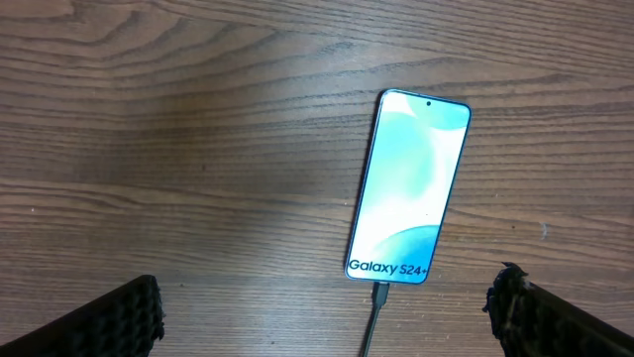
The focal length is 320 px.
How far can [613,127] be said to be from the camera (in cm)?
28.0

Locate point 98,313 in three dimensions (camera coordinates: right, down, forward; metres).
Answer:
(-0.047, 0.029, 0.068)

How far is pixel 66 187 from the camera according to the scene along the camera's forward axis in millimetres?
233

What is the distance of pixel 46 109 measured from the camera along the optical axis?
0.718 feet

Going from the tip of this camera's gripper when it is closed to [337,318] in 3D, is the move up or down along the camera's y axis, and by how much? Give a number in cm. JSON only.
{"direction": "down", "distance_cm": 9.2}

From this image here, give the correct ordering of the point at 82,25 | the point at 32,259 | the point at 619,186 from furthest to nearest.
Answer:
1. the point at 619,186
2. the point at 32,259
3. the point at 82,25

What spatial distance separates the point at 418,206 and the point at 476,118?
3.40 inches

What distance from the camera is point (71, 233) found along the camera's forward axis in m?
0.241

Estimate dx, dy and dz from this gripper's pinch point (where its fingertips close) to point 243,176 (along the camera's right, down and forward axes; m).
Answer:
(-0.057, -0.036, 0.153)

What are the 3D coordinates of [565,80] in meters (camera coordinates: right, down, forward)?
(0.205, -0.082, 0.264)

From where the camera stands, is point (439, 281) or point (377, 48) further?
point (439, 281)

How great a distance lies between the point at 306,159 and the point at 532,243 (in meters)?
0.228

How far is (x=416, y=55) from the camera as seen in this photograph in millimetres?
243

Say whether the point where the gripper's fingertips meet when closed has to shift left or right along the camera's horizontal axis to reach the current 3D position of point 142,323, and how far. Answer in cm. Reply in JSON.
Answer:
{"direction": "left", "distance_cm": 4.5}

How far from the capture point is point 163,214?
24.7 centimetres

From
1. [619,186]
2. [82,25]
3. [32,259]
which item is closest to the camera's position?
[82,25]

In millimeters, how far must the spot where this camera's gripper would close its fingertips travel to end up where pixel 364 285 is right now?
204

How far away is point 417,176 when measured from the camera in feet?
0.845

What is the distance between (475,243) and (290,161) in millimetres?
183

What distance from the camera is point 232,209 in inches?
9.97

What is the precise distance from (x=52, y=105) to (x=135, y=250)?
118 millimetres

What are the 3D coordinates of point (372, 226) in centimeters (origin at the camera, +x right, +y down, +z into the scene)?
(4.5, 3.9, 26.4)

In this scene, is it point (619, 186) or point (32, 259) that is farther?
point (619, 186)

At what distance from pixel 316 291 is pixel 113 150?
19.5 cm

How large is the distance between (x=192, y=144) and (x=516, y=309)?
0.720 feet

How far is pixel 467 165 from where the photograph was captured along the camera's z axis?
0.270 metres

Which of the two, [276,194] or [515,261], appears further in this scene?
[515,261]
